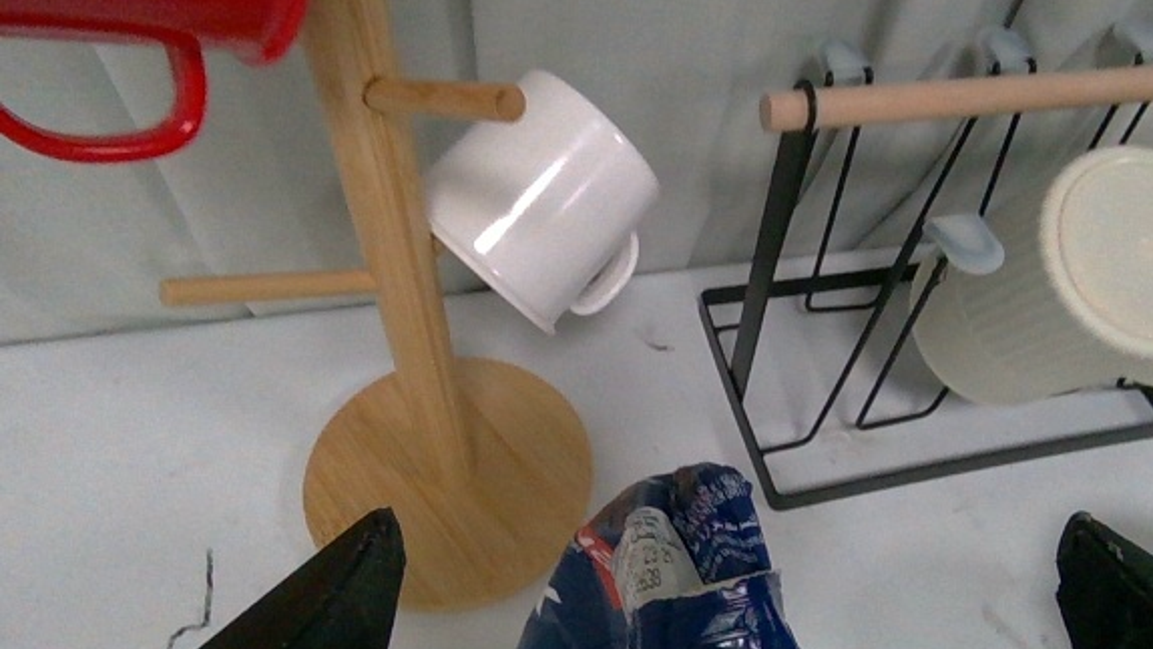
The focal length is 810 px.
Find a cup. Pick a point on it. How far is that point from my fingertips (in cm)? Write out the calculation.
Where the fingertips would meet: pixel (713, 518), depth ≈ 10.2 cm
Cup: pixel (537, 201), depth ≈ 25.9 cm
Forward = object depth - fingertip depth = 25.9 - 10.2 = 15.7 cm
Right of the fingertips ≈ -4.3 cm
Down from the fingertips ≈ -6.9 cm
Straight-line distance = sqrt(forward^2 + right^2 + down^2) = sqrt(15.7^2 + (-4.3)^2 + (-6.9)^2) = 17.7 cm
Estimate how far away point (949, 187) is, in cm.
40.2
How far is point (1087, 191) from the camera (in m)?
0.265
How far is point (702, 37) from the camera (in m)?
0.314
